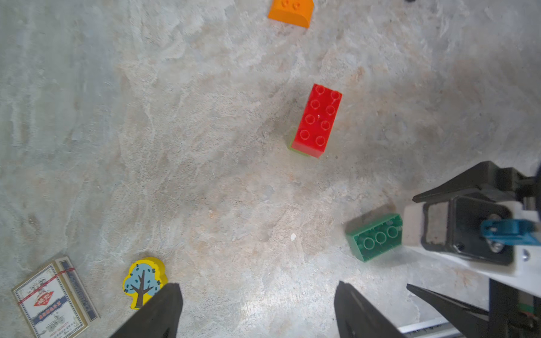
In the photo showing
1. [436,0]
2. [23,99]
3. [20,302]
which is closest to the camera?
[20,302]

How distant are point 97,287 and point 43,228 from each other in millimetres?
104

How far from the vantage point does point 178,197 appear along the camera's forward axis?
0.258 metres

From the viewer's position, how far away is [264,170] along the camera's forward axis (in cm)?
26.9

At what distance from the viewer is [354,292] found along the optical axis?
0.084 m

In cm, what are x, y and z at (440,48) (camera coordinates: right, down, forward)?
(23.9, -15.8, 30.6)

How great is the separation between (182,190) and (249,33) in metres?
0.226

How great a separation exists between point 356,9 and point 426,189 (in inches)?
10.08

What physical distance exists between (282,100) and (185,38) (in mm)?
160

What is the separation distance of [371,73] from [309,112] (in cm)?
14.9

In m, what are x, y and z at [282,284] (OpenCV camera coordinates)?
(0.014, 0.135, 0.248)

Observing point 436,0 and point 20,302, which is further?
point 436,0

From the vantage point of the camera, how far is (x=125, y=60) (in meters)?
0.275

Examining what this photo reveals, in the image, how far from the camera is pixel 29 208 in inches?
9.63

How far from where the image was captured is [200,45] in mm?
285

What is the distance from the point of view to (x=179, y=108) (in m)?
0.276

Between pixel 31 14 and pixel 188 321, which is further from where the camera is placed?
pixel 31 14

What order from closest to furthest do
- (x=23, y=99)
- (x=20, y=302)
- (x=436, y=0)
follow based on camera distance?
1. (x=20, y=302)
2. (x=23, y=99)
3. (x=436, y=0)

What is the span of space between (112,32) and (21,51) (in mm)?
126

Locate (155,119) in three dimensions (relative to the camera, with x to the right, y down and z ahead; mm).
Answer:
(-160, -64, 272)

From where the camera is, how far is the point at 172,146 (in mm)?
268

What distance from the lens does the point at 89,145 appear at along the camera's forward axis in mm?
261

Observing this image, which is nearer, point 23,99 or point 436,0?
point 23,99
